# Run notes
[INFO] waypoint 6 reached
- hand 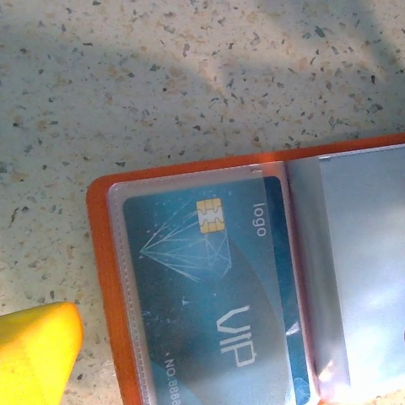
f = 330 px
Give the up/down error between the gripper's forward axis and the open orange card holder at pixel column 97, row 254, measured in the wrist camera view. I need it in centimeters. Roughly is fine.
Jog 1 centimetre up.
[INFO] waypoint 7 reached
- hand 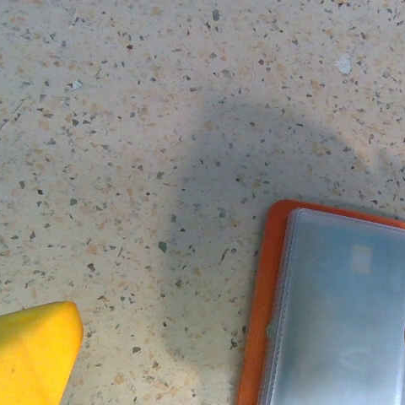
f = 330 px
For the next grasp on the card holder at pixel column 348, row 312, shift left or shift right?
The card holder at pixel column 348, row 312? right.
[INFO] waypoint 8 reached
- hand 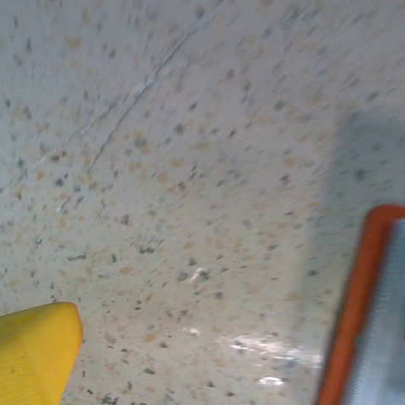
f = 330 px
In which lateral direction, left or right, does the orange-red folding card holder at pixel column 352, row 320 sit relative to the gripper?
Right, as far as I can tell.
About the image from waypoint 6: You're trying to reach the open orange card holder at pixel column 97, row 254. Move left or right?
Hmm, left.
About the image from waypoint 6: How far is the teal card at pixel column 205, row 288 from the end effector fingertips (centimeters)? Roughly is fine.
2 centimetres in a straight line.
